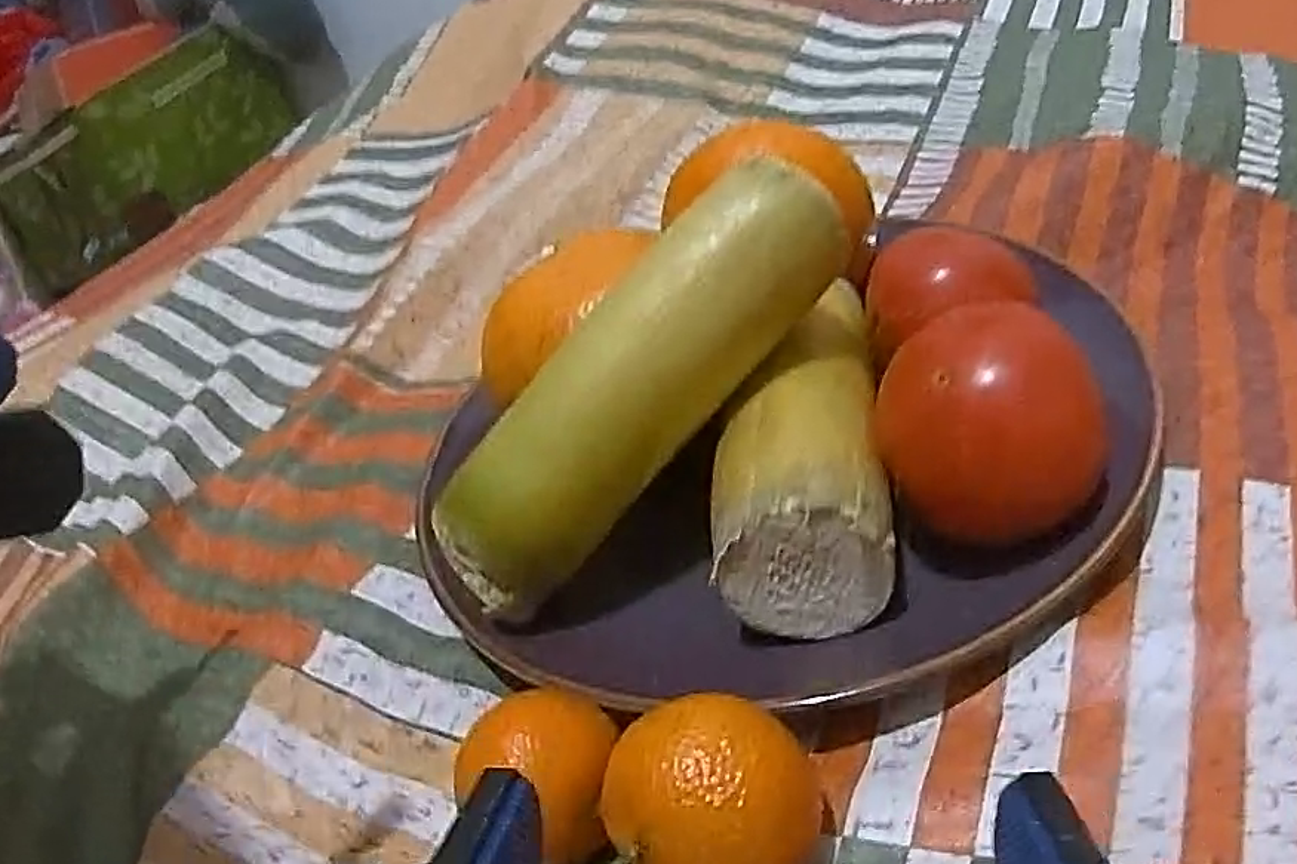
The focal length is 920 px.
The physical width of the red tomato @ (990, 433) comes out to 47 mm.
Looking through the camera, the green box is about 1145 mm away.
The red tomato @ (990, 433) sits 170 mm from the camera.
